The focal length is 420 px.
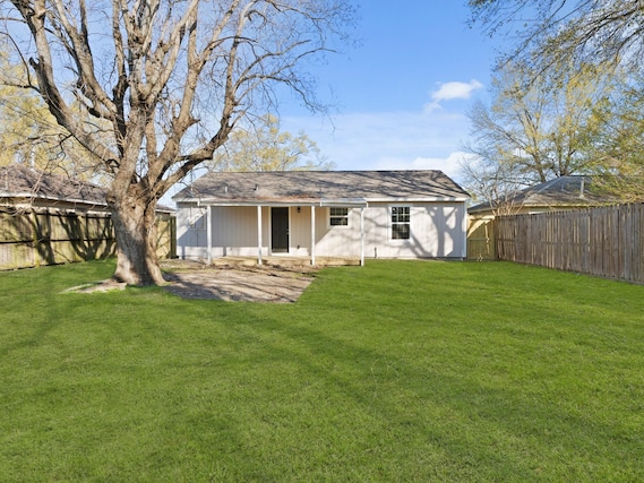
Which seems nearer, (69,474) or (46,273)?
(69,474)

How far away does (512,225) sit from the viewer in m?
16.0

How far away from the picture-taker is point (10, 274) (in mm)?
11482

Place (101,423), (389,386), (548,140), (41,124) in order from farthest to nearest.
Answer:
1. (548,140)
2. (41,124)
3. (389,386)
4. (101,423)

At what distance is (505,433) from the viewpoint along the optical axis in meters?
2.74

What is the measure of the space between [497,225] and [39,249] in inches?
660

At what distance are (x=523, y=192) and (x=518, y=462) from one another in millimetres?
21302

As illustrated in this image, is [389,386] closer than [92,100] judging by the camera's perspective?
Yes

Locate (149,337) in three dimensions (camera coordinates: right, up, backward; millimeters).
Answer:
(-2112, -1183, -5171)

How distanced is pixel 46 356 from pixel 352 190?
1415 cm

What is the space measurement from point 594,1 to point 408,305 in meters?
5.76

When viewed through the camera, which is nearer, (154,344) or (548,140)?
(154,344)

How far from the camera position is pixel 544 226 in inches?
536

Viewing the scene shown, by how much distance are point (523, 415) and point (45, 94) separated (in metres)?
9.25

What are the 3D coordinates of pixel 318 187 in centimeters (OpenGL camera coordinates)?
(-14, 235, -1811)

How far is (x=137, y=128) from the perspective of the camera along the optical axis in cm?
856

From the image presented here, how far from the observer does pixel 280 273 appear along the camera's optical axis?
1202 cm

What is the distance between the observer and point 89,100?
8686 millimetres

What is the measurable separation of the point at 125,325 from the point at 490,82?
26.2 metres

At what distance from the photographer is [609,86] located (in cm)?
1185

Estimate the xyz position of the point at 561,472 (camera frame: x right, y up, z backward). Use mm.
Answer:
(1344, -1293, -2327)

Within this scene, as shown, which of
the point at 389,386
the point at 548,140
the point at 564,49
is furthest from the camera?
the point at 548,140

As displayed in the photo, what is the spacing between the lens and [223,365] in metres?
4.13
